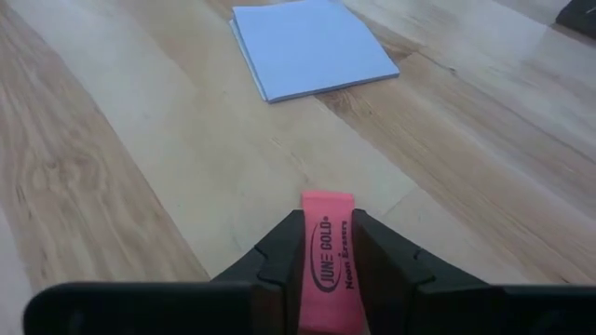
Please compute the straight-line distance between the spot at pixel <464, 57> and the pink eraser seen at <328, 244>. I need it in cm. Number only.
14.3
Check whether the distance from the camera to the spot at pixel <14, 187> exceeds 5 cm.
Yes.
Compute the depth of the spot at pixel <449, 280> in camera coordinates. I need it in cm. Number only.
6.0
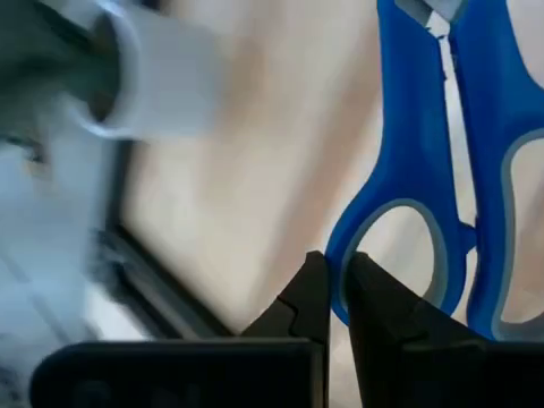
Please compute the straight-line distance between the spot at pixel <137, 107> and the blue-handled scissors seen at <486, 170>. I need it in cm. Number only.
22.7
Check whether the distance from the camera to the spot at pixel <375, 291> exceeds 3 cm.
Yes.
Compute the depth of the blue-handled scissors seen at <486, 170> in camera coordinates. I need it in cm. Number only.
8.8
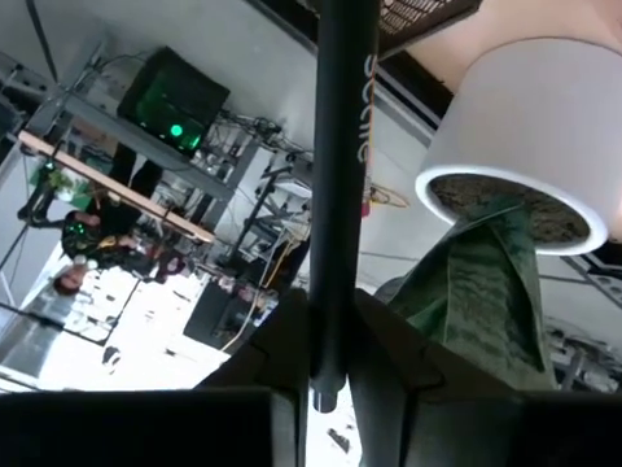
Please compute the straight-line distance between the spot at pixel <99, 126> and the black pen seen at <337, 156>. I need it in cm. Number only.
272.3
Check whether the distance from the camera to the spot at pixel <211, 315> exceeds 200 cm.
Yes.
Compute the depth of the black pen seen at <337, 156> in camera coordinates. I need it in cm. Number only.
7.8
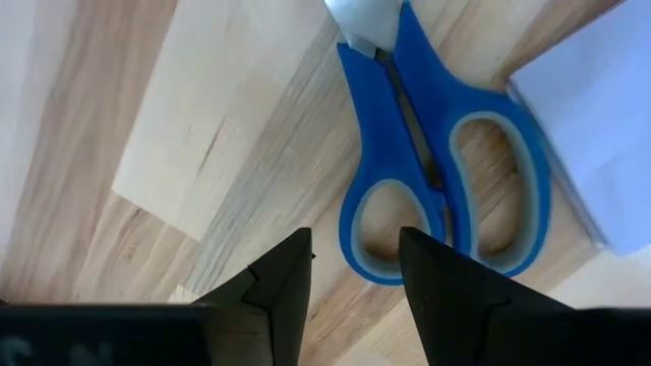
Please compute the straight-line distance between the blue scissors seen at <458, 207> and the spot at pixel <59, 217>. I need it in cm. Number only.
17.0
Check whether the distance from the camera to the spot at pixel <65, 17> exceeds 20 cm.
No.
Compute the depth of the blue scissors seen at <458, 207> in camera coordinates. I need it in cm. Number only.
11.3
